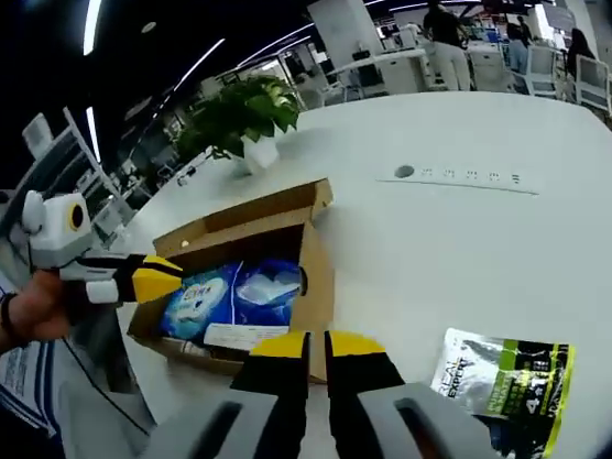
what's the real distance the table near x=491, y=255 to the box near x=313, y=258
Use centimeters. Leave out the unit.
21
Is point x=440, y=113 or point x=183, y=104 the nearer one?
point x=440, y=113
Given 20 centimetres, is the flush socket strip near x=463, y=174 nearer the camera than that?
no
